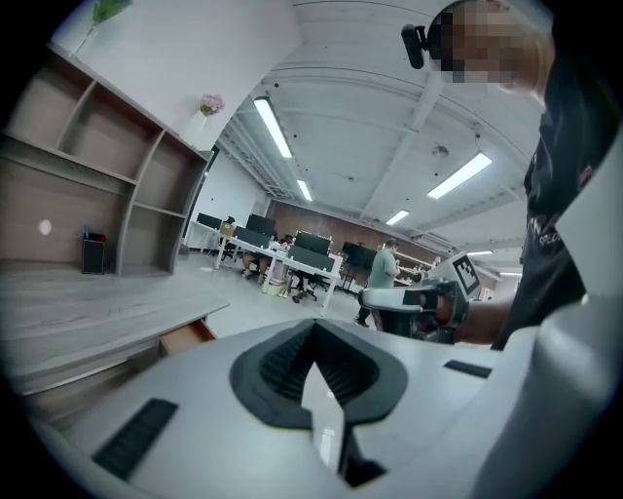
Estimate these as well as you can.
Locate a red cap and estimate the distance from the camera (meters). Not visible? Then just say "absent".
absent
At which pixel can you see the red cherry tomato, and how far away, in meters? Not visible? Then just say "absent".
absent
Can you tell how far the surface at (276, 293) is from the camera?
The surface at (276, 293) has a depth from the camera of 2.56 m.
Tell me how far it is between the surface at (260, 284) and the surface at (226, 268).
The surface at (226, 268) lies at a distance from the surface at (260, 284) of about 0.88 m.
